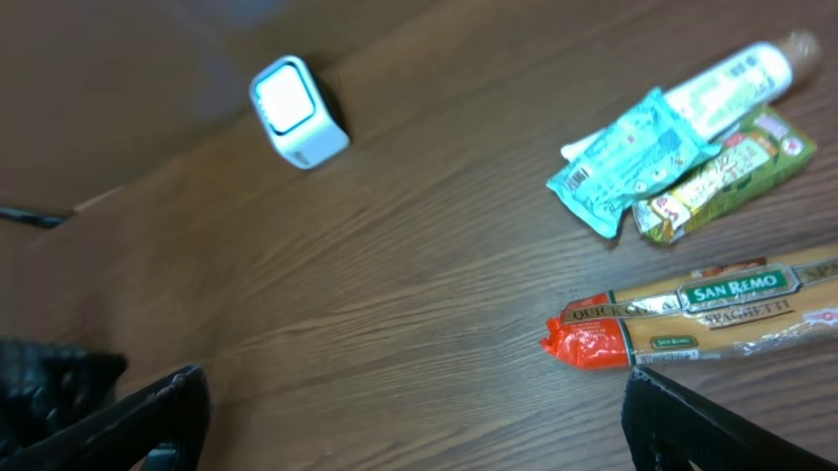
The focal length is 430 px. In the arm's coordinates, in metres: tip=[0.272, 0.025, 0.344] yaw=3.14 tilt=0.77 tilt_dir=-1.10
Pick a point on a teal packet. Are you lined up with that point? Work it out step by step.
Teal packet: pixel (650, 145)
Spot straight below the gripper: (557, 351)
Offset right in the image ≈ 0.089 m
Offset up in the image ≈ 0.177 m
Image right, in the arm's axes = (cos(yaw), sin(yaw)) = (cos(3.14), sin(3.14)) = (-1.000, 0.002)
Image up, in the arm's axes = (-sin(yaw), cos(yaw)) = (-0.002, -1.000)
Move = offset right × image right + offset up × image up = 0.089 × (-1.000, 0.002) + 0.177 × (-0.002, -1.000) = (-0.089, -0.177) m
New position = tip + move = (0.272, 0.025) + (-0.089, -0.177) = (0.183, -0.152) m
Length of the move = √((-0.089)² + (-0.177)²) = 0.198 m
Lined up (within 0.02 m)? 0.198 ≥ 0.02, so no
